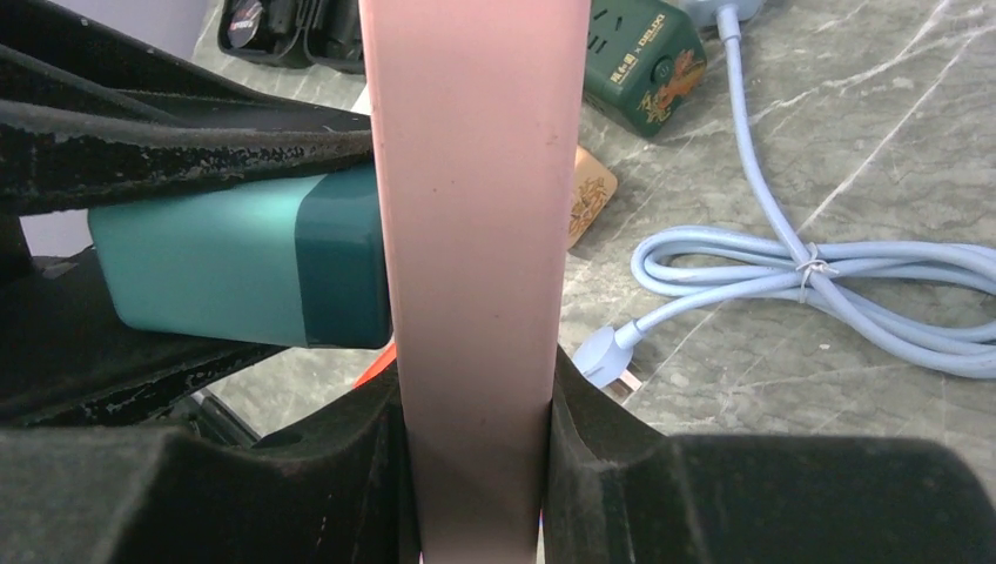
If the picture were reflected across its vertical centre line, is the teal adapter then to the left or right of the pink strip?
right

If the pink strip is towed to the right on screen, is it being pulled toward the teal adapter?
no

